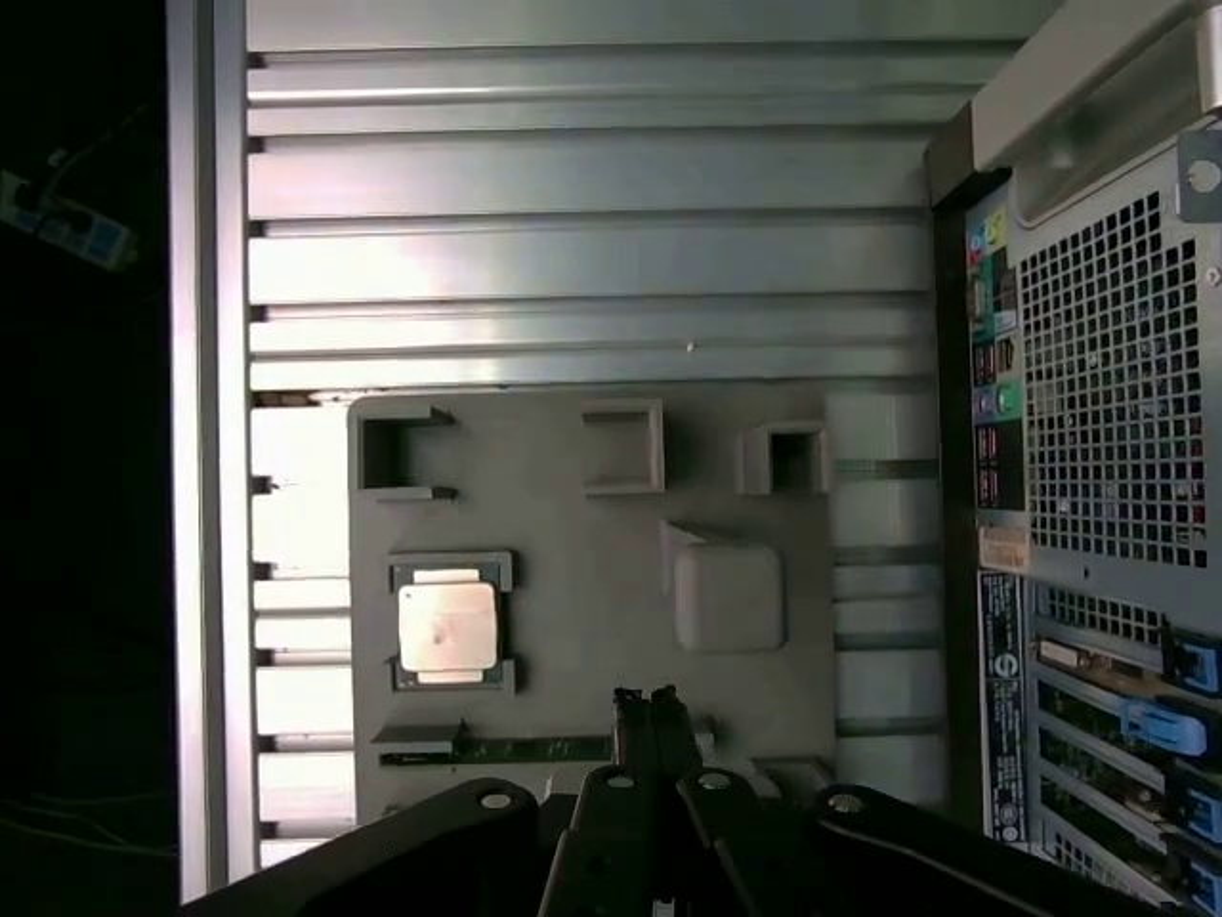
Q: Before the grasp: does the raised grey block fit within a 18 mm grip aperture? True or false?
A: False.
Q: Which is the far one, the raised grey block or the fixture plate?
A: The fixture plate.
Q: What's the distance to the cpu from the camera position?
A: 326 mm.
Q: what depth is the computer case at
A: 240 mm.
